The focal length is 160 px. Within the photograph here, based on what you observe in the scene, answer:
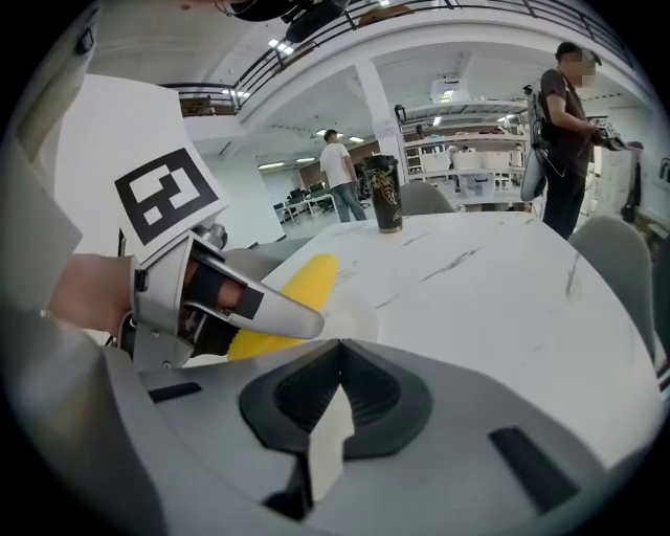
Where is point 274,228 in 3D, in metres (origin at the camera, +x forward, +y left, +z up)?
(4.493, 1.899, 1.107)

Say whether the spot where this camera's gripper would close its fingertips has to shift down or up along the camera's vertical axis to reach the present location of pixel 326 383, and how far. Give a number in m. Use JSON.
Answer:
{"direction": "down", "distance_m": 0.020}

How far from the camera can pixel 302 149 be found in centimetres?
458.7

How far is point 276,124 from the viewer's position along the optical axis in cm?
265.9

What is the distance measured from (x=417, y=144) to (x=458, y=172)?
590 mm

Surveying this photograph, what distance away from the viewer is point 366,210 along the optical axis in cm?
470.7

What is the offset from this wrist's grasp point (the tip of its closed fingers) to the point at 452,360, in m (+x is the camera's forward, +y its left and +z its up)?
(0.012, -0.116, -0.038)

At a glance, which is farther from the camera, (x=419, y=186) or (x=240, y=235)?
(x=240, y=235)

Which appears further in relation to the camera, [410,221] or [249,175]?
[249,175]

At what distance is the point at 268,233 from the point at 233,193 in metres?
1.46

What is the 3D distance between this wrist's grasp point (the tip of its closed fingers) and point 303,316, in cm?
2.5

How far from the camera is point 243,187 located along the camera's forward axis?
11.774 ft

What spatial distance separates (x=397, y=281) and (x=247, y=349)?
0.22m

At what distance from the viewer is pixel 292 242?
3.33 meters

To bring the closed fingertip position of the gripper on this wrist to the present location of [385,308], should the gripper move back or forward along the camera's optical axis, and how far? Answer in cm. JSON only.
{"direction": "forward", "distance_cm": 9.6}

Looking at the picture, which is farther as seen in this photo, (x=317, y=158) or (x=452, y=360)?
(x=317, y=158)

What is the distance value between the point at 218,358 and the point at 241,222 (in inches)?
172.01

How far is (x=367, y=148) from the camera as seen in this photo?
4746 millimetres

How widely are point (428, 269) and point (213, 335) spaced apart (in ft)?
0.94

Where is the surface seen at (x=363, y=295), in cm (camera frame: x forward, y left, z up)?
(23.6, -3.9, -4.6)

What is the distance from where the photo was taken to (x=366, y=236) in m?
0.43

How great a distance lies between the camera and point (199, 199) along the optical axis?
2.98 inches

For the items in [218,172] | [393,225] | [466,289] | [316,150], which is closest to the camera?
[466,289]

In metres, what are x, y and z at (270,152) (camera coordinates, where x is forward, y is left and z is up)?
(4.091, 2.102, 3.530)

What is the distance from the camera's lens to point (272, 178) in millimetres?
4549

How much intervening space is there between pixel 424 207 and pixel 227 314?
33.89 inches

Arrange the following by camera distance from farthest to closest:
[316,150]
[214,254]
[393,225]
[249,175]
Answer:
[316,150] > [249,175] > [393,225] > [214,254]
